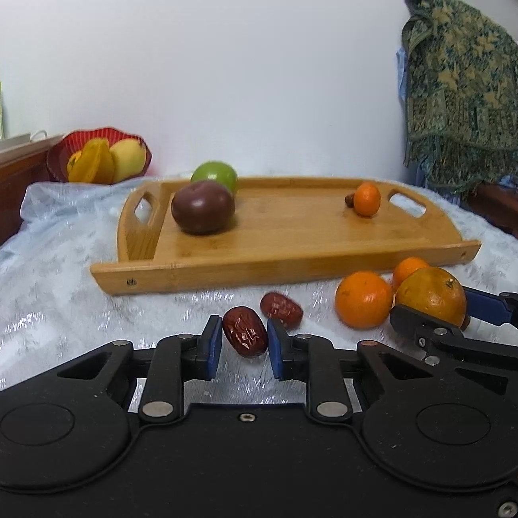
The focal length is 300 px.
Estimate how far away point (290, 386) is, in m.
0.15
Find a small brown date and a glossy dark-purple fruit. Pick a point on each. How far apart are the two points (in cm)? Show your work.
Small brown date: at (242, 326), depth ≈ 15.1 cm
Glossy dark-purple fruit: at (203, 207), depth ≈ 28.1 cm
Offset across the image ≈ 9.0 cm
Depth offset = 28.1 − 15.1 = 13.0 cm
Distance = √(offset across the image² + depth offset²) = √(9.0² + 13.0²) = 15.8 cm
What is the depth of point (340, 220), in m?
0.34
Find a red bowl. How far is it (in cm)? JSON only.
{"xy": [59, 155], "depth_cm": 48.8}
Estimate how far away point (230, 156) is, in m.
0.72
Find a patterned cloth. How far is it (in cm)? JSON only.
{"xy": [466, 87], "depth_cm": 60.0}
